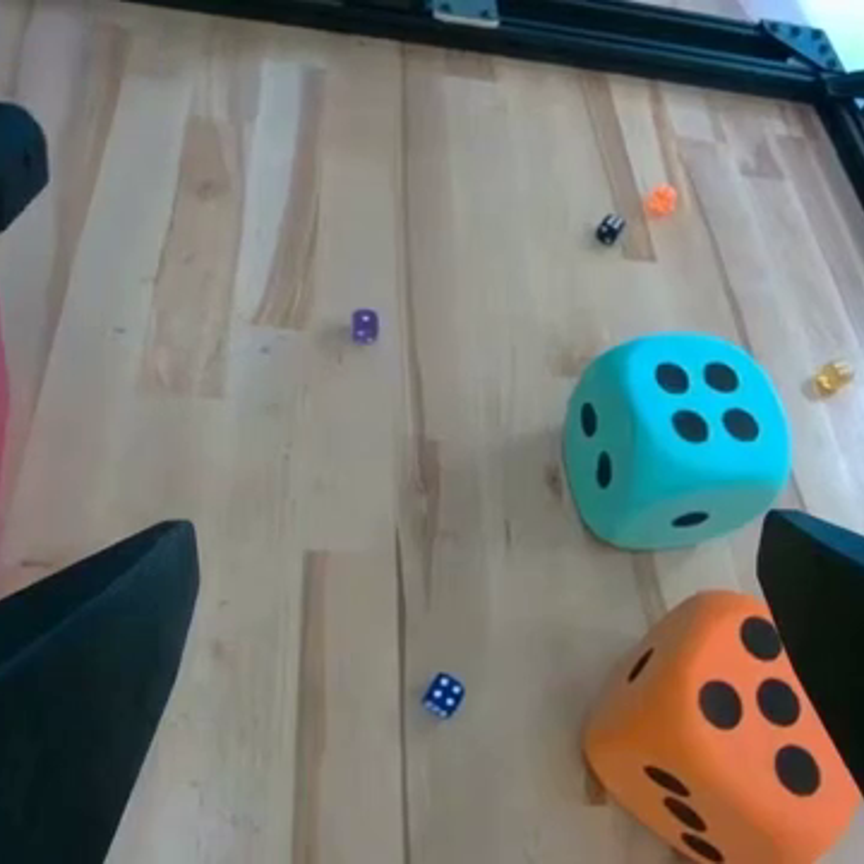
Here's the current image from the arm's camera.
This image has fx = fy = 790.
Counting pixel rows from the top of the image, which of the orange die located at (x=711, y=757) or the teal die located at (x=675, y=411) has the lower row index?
the teal die
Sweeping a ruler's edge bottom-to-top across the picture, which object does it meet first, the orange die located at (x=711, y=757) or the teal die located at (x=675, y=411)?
the orange die
